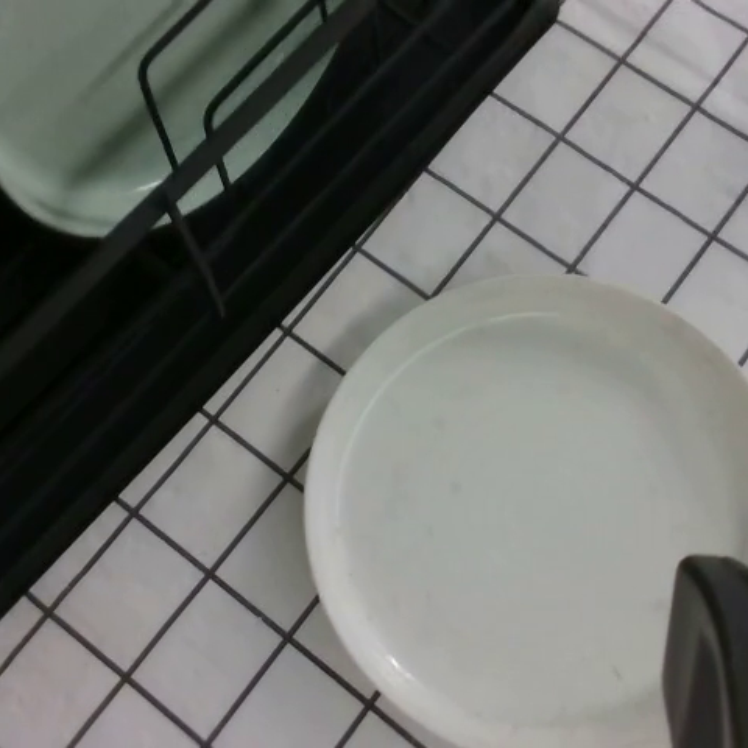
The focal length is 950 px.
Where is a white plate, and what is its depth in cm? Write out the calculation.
Location: (541, 440)
Edges: (409, 714), (666, 309)
Size in the image = √((666 − 409)² + (714 − 309)²) = 480 px
Physical size ≈ 19.6 cm
Distance = focal length × physical size / size in the image = 950 × 19.6 / 480 = 38.8 cm
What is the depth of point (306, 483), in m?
0.380
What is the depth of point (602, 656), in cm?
36.4
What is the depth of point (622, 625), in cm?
36.8
